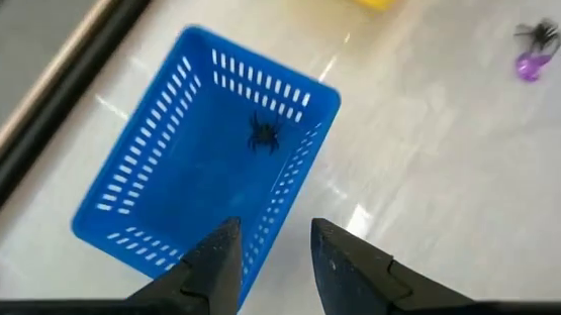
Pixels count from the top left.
Which horizontal way, in image terms, does the blue basket at (209, 172) need to be moved to align with the gripper?
Answer:
Right.
Out of reach or not: with a 0.28 meters straight-line reach from the fingertips, is the black spider out of reach?
Answer:
No.
